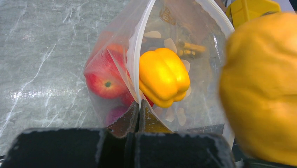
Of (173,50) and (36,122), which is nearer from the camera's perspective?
(173,50)

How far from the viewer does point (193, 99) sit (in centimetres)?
43.3

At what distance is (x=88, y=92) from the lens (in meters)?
0.312

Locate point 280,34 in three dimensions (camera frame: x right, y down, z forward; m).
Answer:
(0.055, -0.021, 0.062)

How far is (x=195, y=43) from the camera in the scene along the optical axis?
204 mm

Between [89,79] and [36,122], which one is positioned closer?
[89,79]

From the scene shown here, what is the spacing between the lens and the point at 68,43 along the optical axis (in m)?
0.310

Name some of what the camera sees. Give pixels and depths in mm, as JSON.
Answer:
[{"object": "red apple", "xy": [105, 78], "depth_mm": 215}, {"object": "yellow pepper", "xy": [164, 76], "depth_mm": 207}]

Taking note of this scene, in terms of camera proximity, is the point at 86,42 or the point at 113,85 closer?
the point at 113,85

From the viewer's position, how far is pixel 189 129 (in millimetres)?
413

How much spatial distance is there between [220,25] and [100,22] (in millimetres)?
274

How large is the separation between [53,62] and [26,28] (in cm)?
7.9

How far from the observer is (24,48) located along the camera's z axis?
277mm

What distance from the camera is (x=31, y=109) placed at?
0.882 ft

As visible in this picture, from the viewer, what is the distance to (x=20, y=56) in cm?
27.2

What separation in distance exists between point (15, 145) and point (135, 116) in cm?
7.1

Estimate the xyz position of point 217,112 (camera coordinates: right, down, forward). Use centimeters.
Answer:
(21.3, 8.6, 46.6)
